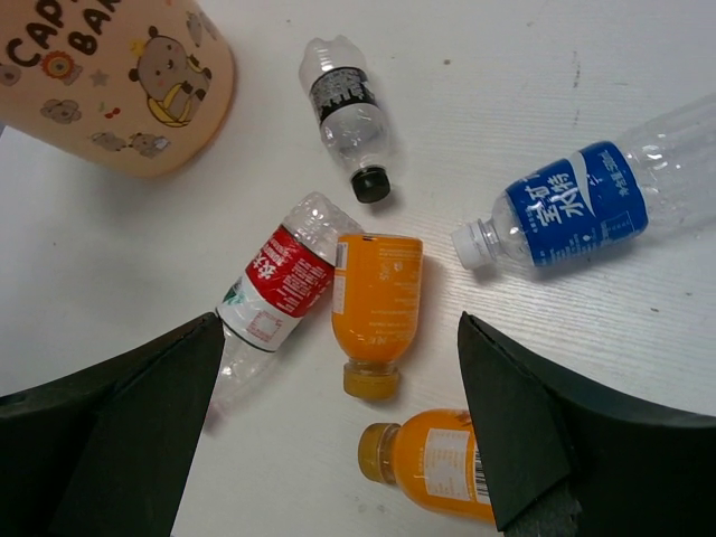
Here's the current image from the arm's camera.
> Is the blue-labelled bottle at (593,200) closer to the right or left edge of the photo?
right
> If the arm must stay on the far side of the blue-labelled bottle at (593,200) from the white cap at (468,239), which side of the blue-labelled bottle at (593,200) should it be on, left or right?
right
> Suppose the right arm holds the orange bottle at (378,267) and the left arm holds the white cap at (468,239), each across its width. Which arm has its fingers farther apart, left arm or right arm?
right arm
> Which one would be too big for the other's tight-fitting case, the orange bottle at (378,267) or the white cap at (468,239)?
the orange bottle
